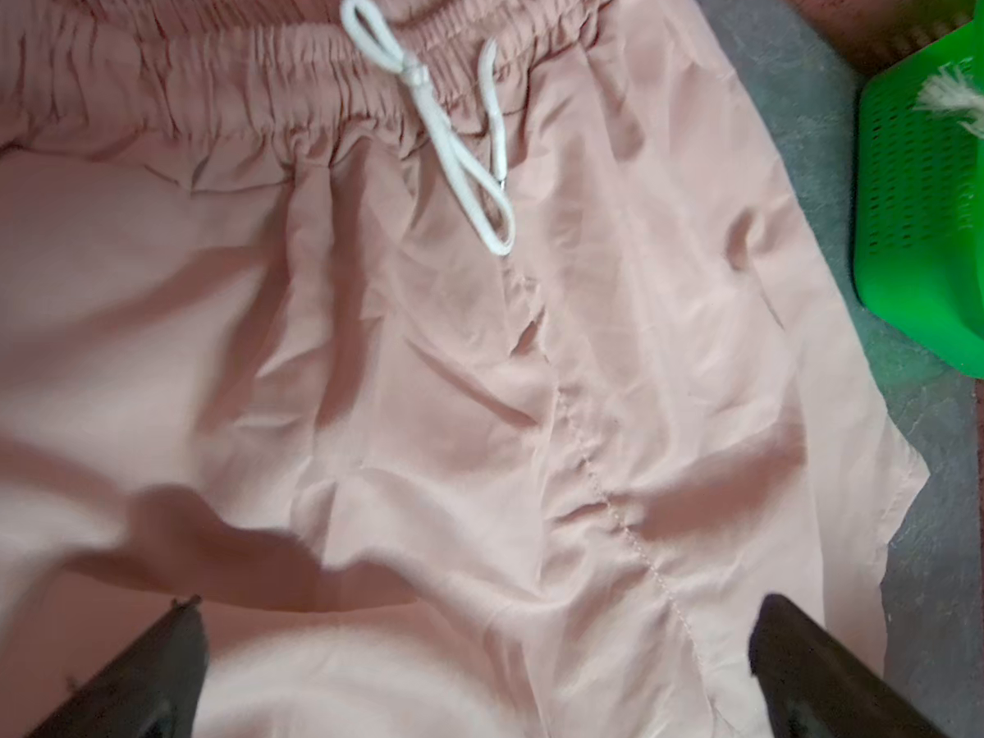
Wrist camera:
[request] If the pale drawstring located at (x=368, y=32) is handed over to where the gathered waistband located at (x=187, y=56) sits, which way does it travel in the image, right or left?
[reply] left
[request] Does a leftward nudge carry the pink shorts located at (x=144, y=350) away from the centre or toward the centre of the image?
[reply] away from the centre
[request] Which way does the gathered waistband located at (x=187, y=56) slide in the picture if it's pulled toward the pale drawstring located at (x=368, y=32), right or left?
[reply] right
